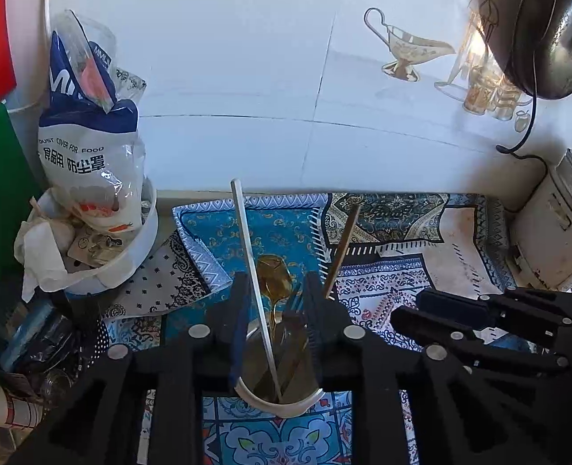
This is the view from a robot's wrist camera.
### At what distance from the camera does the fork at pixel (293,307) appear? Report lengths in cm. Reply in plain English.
Close to 23.6 cm.

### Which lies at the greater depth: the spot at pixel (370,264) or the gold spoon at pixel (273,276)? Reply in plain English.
I think the spot at pixel (370,264).

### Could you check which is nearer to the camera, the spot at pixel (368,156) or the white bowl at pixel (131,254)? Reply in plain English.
The white bowl at pixel (131,254), I think.

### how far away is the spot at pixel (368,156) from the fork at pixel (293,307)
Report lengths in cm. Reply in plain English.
Around 24.6 cm, point to point.

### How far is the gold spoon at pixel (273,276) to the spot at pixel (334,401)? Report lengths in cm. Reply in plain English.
~18.5 cm

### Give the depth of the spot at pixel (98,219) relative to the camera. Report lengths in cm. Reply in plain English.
Close to 23.8 cm.

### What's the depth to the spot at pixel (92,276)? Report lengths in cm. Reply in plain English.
About 22.2 cm from the camera.

